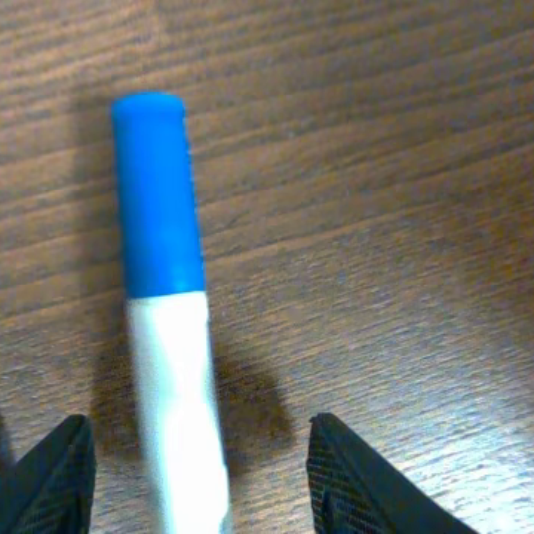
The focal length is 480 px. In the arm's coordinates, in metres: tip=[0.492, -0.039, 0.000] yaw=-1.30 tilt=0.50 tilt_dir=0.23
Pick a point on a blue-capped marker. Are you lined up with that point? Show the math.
Blue-capped marker: pixel (168, 310)
Where the gripper would land: (202, 438)
Offset right in the image ≈ -0.006 m
Offset up in the image ≈ 0.026 m
Image right, in the arm's axes = (cos(yaw), sin(yaw)) = (cos(-1.30), sin(-1.30)) = (0.267, -0.964)
Image up, in the arm's axes = (-sin(yaw), cos(yaw)) = (0.964, 0.267)
Move = offset right * image right + offset up * image up = -0.006 * (0.267, -0.964) + 0.026 * (0.964, 0.267) = (0.023, 0.013) m
Goal = tip + move = (0.492, -0.039) + (0.023, 0.013) = (0.515, -0.026) m
Length of the move = sqrt(0.023^2 + 0.013^2) = 0.026 m
Lined up (within 0.02 m)? 0.026 >= 0.02, so no
